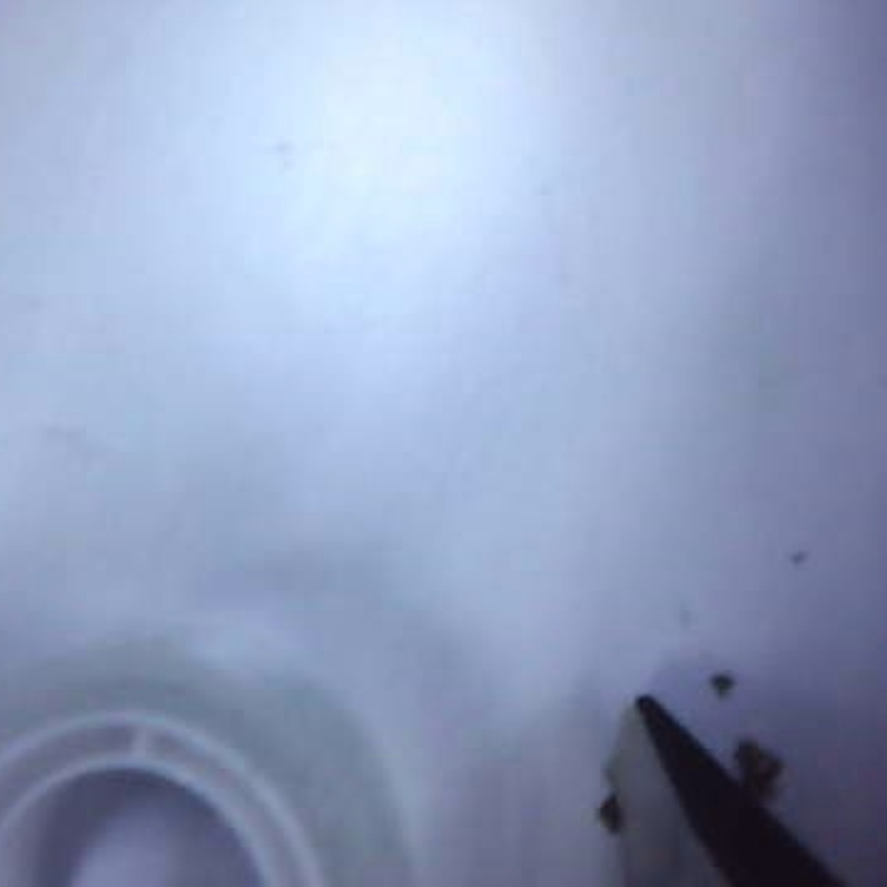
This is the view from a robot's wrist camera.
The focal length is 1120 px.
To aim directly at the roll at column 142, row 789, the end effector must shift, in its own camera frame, down.
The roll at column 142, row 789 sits 10.6 cm from the camera.
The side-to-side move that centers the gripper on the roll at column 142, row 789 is 0.6 cm to the left.
